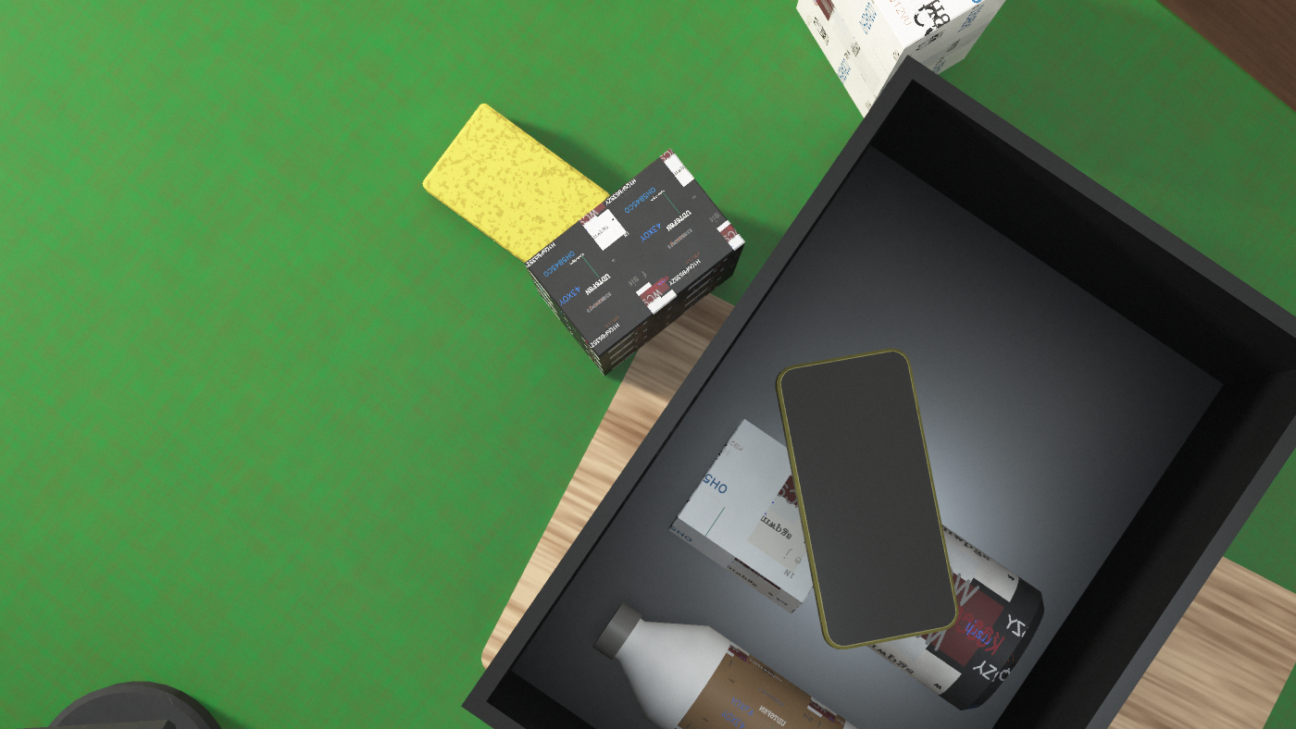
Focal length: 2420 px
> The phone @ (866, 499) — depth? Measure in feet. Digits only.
4.2
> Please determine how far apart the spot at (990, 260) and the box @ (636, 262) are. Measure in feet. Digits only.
0.9
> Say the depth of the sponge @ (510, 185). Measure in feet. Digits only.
4.5
